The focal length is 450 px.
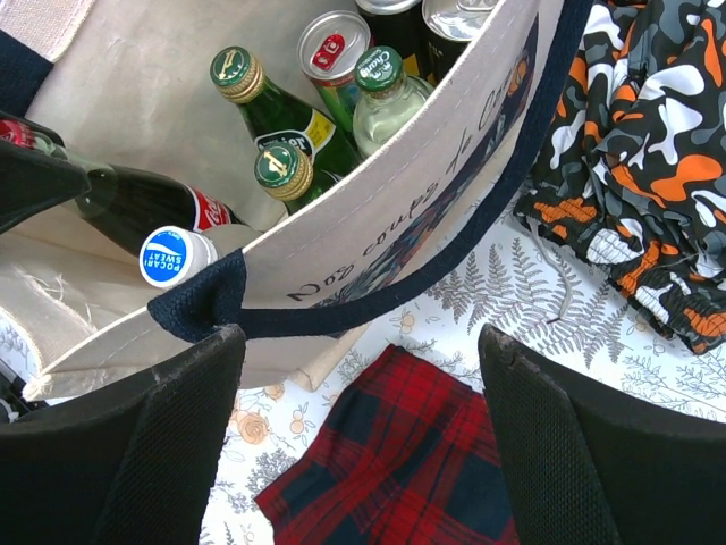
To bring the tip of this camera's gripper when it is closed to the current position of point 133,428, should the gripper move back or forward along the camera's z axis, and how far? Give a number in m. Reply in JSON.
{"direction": "back", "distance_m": 0.071}

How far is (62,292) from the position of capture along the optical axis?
20.3 centimetres

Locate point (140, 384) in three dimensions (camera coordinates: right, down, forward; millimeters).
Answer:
(-47, 22, 93)

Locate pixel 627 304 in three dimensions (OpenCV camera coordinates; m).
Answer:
(0.201, 0.021, 0.336)

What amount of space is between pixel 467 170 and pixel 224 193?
0.205 m

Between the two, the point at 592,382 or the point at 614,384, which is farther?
the point at 614,384

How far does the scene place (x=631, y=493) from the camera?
63 millimetres

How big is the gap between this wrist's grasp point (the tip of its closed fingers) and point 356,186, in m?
0.050

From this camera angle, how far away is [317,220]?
152 millimetres

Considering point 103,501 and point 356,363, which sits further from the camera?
point 356,363

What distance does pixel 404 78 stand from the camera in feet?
0.808

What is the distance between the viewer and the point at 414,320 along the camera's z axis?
1.243 ft

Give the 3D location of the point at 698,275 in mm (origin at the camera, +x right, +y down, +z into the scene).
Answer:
(227, -1, 298)

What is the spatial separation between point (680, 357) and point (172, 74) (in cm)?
39.4

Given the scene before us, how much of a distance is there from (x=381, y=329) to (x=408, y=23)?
0.760 feet

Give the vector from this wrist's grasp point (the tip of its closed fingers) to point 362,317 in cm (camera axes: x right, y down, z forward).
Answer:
(0.1, 0.0, 7.0)

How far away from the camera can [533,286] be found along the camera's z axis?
1.171 ft

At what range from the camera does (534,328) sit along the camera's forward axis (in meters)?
0.351

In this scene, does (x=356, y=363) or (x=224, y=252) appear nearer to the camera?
(x=224, y=252)

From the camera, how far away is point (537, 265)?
35.9 centimetres

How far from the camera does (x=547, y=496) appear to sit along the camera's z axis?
9.3cm

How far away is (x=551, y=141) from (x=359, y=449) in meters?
0.279

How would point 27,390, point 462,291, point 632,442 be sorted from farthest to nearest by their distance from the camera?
point 462,291
point 27,390
point 632,442

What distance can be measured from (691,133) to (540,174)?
0.351 feet

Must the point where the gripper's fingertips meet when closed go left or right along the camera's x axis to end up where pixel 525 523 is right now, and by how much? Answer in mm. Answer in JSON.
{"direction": "right", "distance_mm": 40}

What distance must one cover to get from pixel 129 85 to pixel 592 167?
0.302 metres

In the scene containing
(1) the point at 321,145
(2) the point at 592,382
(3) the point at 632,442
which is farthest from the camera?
(1) the point at 321,145
